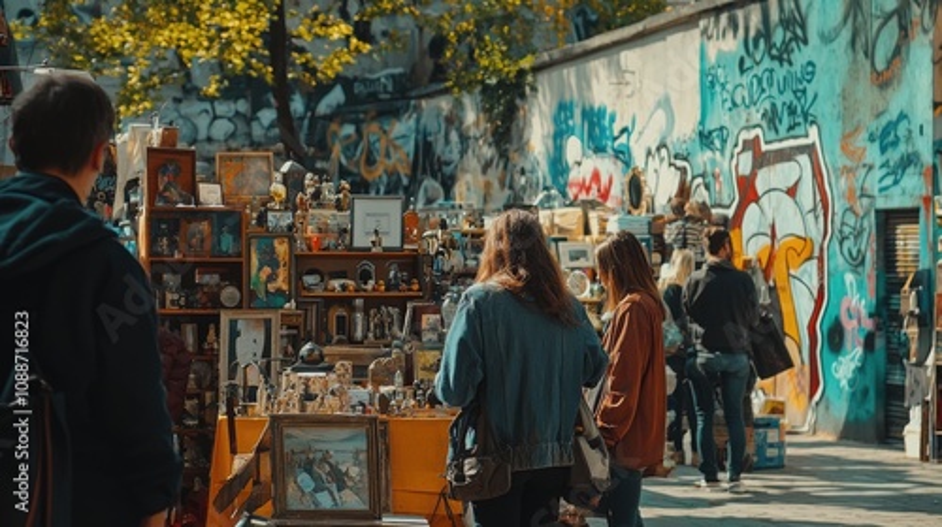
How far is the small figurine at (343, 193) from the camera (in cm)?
1604.7
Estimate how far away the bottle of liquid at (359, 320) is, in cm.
1570.3
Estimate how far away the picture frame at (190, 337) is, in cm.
1472.7
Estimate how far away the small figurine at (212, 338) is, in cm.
1465.6
